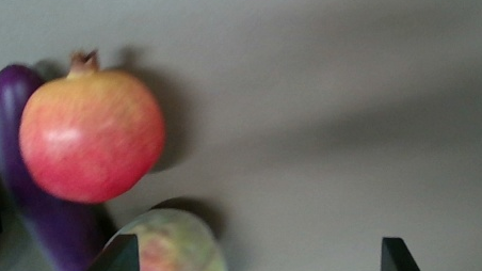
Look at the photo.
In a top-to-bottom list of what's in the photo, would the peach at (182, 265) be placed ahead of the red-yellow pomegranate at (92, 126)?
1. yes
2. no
2.
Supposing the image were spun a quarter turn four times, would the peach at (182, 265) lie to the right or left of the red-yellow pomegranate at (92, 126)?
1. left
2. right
2.
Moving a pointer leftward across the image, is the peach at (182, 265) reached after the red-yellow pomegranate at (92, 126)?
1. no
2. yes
1.
